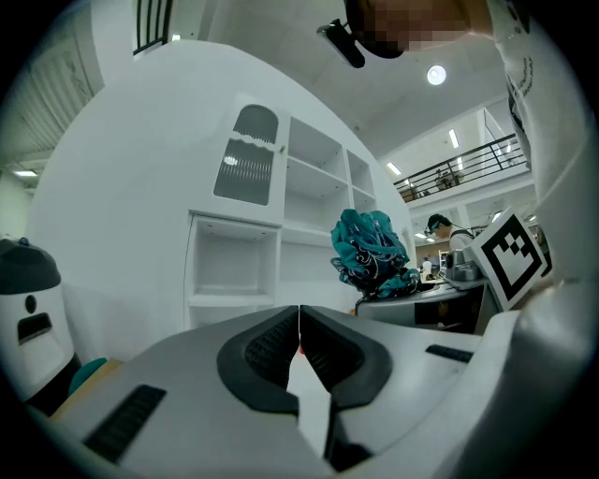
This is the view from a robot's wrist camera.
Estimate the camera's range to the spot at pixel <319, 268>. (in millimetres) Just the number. 886
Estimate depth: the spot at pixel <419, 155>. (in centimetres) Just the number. 405.9
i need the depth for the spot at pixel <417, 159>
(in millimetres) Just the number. 4178
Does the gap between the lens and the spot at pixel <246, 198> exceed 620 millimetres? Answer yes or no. No
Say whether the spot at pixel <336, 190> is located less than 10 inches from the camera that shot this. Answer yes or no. No
